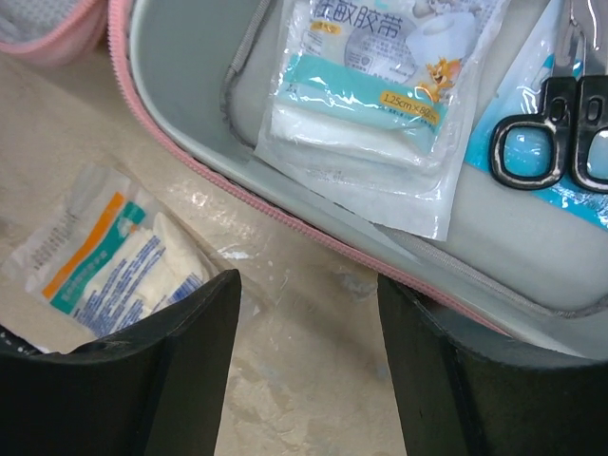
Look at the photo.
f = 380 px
Operator: what's the gap in depth from the surface at (x=325, y=56) to the surface at (x=522, y=245)
Robot: 2.3 cm behind.
Operator: The surface at (x=351, y=27) closer than 6.5 cm to the lens?
Robot: No.
Operator: Checking: how far is the surface at (x=142, y=89) from my camera right now?
Robot: Maybe 11.8 cm.
Operator: What's the length of the vector from the surface at (x=325, y=56) to the surface at (x=289, y=205)?
Robot: Close to 7.6 cm.
Operator: Tell me how far into the scene the surface at (x=289, y=205) sits, measured from the camera.
Robot: 11.4 cm from the camera.
Operator: I'm checking: the surface at (x=357, y=371) further than 9 cm from the camera?
Robot: Yes.
Operator: How far does the camera sit from the surface at (x=228, y=88)?
Robot: 18.5 cm from the camera.
Operator: In the actual world, the surface at (x=357, y=371) is how far from the surface at (x=351, y=27)?
Robot: 16.3 cm
